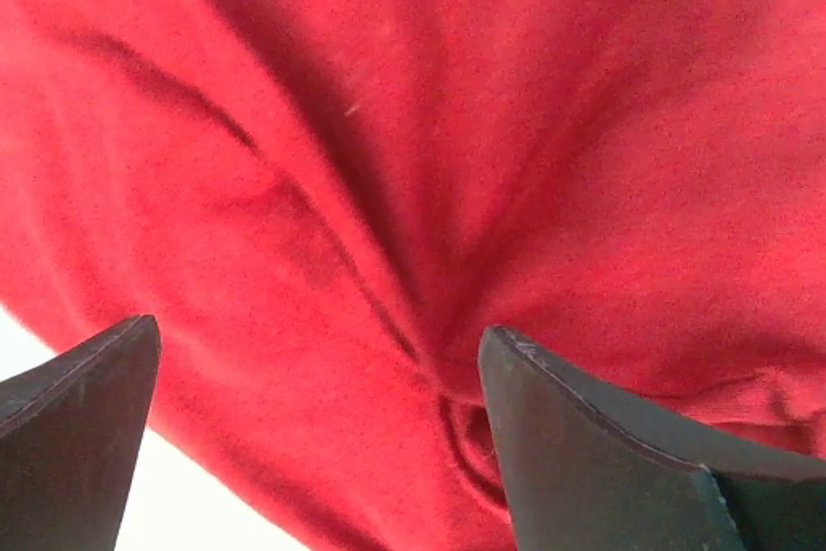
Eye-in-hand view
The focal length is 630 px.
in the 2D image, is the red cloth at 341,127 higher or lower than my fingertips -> In the 2D image, the red cloth at 341,127 appears higher than the fingertips.
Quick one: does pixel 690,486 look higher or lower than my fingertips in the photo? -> In the photo, pixel 690,486 appears lower than the fingertips.
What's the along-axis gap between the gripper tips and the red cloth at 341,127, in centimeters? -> 6.9 centimeters along the approach axis.
